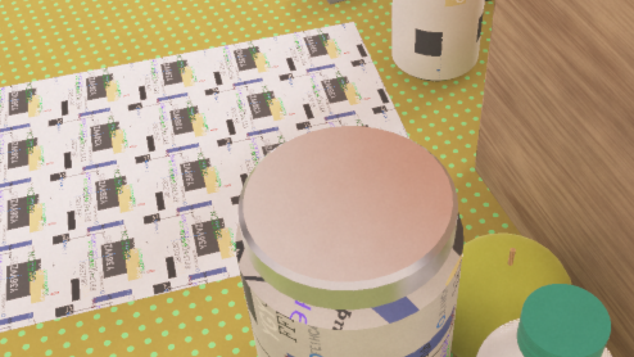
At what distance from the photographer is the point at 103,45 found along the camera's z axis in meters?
0.603

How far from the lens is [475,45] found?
54.0cm

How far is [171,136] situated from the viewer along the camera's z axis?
1.739 ft

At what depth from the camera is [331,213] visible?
0.911 ft

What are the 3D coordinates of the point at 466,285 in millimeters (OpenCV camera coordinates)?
(69, 49, 364)

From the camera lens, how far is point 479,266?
1.201ft

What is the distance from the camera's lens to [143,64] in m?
0.584

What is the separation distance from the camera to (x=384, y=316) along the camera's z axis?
0.268m

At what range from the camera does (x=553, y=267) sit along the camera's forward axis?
0.367m

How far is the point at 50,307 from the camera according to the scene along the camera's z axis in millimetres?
441
